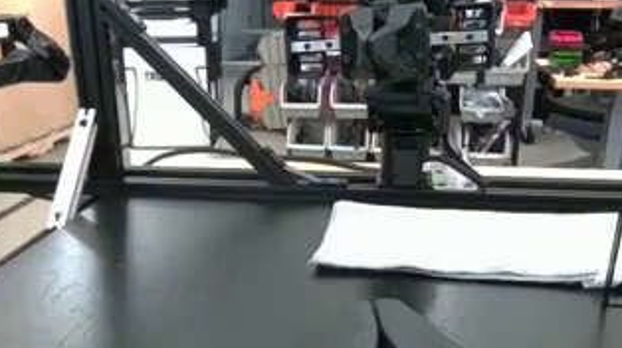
Between the point at x=605, y=84 and the point at x=480, y=311, the one that comes first in depth is the point at x=480, y=311.
The estimated depth of the point at x=607, y=182 from the camera is 75 centimetres.
A straight line from the point at x=518, y=275 to the point at x=480, y=311 would be 7 centimetres long.
Measured from the camera, the farther of the point at x=155, y=50 and the point at x=518, y=275 is the point at x=155, y=50.
